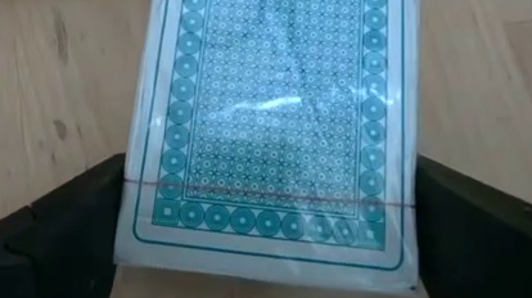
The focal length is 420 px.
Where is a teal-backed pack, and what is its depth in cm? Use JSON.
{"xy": [274, 82], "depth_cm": 9.3}
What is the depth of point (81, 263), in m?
0.074
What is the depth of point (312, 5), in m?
0.097
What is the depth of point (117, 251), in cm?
8.5
